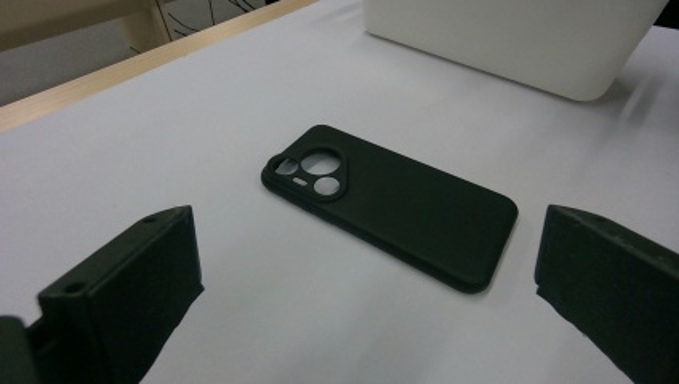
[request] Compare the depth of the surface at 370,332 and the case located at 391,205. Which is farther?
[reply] Between the surface at 370,332 and the case located at 391,205, the one lying at greater depth is the case located at 391,205.
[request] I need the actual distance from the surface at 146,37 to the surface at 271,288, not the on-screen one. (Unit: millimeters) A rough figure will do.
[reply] The segment joining the surface at 146,37 and the surface at 271,288 has a length of 1883 mm.
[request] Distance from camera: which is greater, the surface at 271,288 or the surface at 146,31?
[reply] Between the surface at 271,288 and the surface at 146,31, the greater distance from the camera belongs to the surface at 146,31.
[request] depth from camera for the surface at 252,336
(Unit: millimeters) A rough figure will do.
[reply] Along the camera's viewing axis, the surface at 252,336 is 179 mm out.
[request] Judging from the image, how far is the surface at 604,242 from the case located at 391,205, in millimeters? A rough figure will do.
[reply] The real-world distance between the surface at 604,242 and the case located at 391,205 is approximately 159 mm.
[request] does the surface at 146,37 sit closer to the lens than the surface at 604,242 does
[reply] no
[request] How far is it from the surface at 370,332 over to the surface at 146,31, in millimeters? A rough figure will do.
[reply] In the real scene, the surface at 370,332 and the surface at 146,31 are separated by 1899 mm, point to point.
